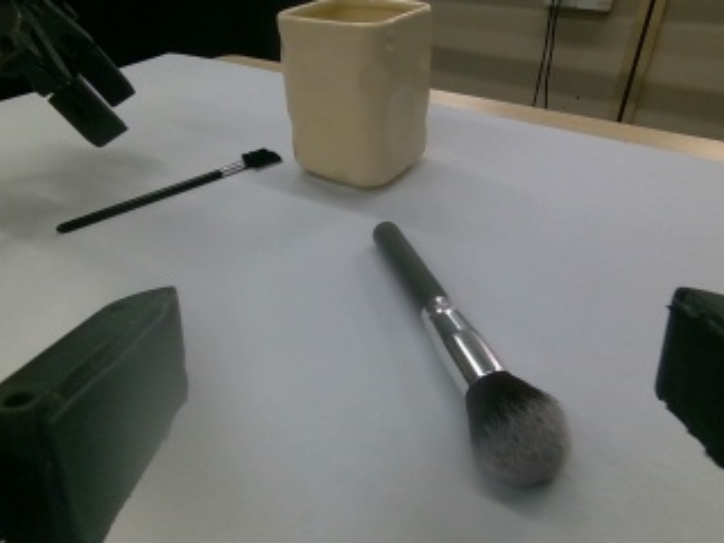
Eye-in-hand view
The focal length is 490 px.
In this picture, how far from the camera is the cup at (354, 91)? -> 29.7 cm
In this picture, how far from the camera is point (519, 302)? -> 24.7 cm
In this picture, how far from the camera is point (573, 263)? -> 26.9 cm
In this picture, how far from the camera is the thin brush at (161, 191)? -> 35.2 cm
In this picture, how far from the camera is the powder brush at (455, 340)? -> 20.5 cm
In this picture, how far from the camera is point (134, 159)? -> 40.3 cm
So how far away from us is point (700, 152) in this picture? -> 42.6 cm
